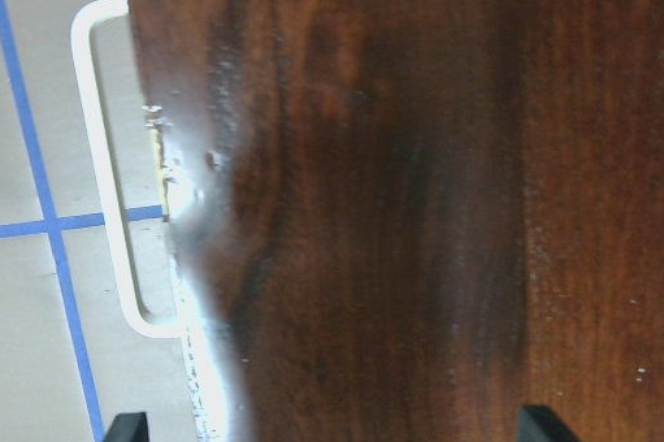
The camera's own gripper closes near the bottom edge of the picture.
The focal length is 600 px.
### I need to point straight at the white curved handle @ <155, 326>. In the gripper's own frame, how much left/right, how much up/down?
7.9cm left / 2.2cm down

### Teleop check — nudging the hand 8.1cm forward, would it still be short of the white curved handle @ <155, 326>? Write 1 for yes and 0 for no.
1

